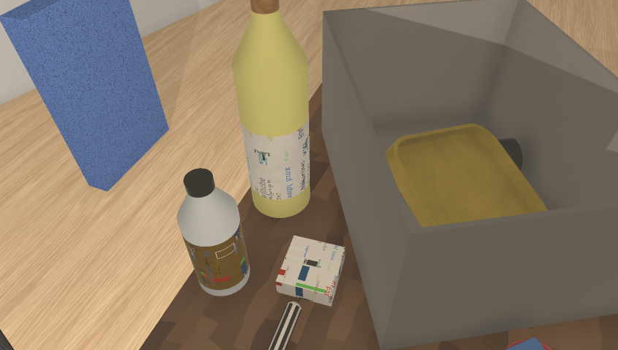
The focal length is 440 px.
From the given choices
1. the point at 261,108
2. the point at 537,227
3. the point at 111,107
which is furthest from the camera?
the point at 111,107

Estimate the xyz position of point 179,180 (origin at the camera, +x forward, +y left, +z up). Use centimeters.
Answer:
(192.2, 57.2, -2.3)

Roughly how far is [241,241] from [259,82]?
183 millimetres

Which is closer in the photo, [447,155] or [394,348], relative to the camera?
[394,348]

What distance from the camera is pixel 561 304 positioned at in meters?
0.482

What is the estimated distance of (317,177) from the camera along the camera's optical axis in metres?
0.694

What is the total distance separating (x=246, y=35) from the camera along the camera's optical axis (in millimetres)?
468

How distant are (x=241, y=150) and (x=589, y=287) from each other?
67.96 inches

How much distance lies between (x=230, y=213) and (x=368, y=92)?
1.186 feet

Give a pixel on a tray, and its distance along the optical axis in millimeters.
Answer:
(459,177), 573 millimeters

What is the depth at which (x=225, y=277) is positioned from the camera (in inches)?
20.56

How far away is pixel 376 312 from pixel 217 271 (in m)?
0.189

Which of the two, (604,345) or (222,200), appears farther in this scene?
(604,345)

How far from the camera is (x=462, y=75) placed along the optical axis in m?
0.730

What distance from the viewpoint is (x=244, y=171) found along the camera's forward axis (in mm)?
1955

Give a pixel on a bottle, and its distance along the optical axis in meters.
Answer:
(213, 235), 0.462 meters

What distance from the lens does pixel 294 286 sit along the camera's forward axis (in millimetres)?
528

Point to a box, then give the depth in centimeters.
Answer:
[311, 270], 54.2 centimeters

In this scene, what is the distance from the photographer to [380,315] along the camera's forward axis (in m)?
0.478

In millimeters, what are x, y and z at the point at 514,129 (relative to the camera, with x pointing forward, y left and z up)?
(696, -329, 73)
